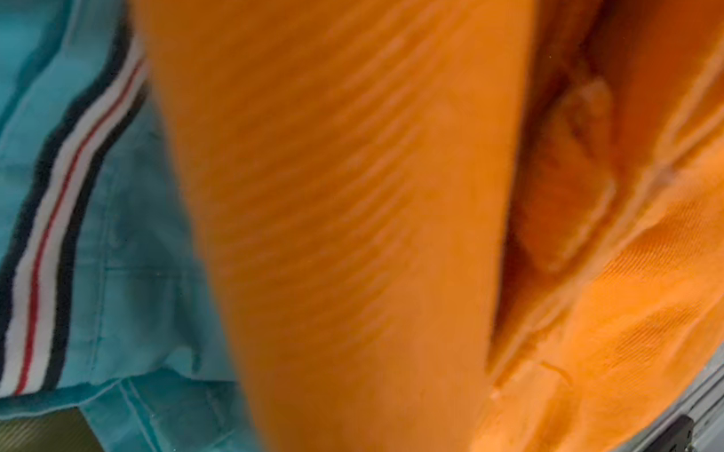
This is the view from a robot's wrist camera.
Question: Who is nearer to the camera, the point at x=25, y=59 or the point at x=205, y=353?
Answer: point at x=25, y=59

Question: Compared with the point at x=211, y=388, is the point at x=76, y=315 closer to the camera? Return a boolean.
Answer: true

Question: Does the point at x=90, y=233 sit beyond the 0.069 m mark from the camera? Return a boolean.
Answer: true

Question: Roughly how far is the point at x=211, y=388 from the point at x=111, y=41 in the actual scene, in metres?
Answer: 0.107

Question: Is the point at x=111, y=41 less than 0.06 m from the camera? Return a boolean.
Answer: false

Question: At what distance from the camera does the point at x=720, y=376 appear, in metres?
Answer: 0.719

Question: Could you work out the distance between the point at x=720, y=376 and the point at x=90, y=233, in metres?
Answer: 0.760

